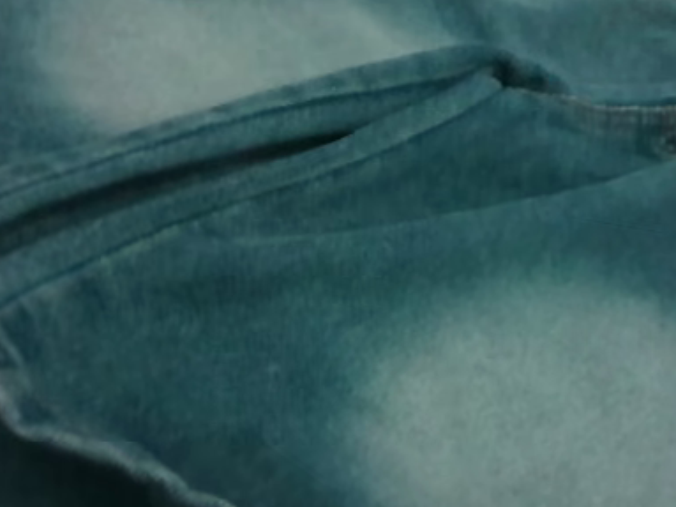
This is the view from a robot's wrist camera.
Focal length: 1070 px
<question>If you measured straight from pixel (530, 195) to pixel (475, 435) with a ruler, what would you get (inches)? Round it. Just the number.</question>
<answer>4</answer>
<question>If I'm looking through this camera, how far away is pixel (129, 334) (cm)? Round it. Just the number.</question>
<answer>24</answer>
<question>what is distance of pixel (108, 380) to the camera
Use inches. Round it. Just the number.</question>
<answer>9</answer>
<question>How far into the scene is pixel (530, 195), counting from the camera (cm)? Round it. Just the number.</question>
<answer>35</answer>
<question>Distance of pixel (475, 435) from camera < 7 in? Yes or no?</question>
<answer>no</answer>
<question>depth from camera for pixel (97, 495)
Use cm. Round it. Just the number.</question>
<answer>21</answer>
